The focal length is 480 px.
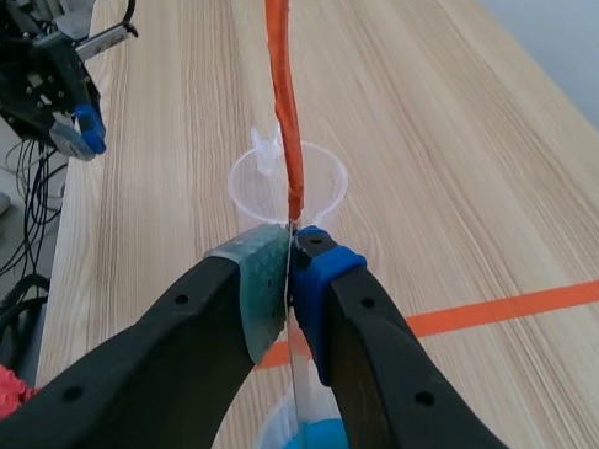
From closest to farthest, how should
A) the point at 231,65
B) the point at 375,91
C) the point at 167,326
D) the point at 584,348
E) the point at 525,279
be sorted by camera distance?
the point at 167,326 → the point at 584,348 → the point at 525,279 → the point at 375,91 → the point at 231,65

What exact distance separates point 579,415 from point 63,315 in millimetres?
417

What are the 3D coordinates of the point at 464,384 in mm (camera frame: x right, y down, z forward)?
(126, 123, 357)

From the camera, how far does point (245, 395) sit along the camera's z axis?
36.1 cm

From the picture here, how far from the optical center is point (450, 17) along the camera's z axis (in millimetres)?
717

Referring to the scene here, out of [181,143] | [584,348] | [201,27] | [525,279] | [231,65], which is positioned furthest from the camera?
[201,27]

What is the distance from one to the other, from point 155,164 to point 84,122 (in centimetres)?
18.4

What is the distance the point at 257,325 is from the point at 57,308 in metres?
0.367

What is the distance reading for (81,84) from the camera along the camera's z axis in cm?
35.4

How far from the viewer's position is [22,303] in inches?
28.04

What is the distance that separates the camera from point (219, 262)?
10.0cm

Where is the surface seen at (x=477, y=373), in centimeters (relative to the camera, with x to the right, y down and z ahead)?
(13.9, 11.6, 36.3)

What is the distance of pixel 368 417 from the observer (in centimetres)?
7.2

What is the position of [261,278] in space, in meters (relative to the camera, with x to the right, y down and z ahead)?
(-0.008, 0.012, 0.110)

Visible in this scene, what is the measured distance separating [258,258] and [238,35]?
0.654 meters

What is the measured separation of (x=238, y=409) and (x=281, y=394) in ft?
0.108

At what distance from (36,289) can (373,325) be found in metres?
0.891

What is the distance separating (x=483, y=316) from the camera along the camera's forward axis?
15.49 inches

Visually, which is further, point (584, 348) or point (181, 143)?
point (181, 143)

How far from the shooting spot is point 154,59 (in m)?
0.659

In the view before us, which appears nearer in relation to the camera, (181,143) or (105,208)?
(105,208)

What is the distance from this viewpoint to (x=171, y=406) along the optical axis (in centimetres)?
7.8

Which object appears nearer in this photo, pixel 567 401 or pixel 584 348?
pixel 567 401
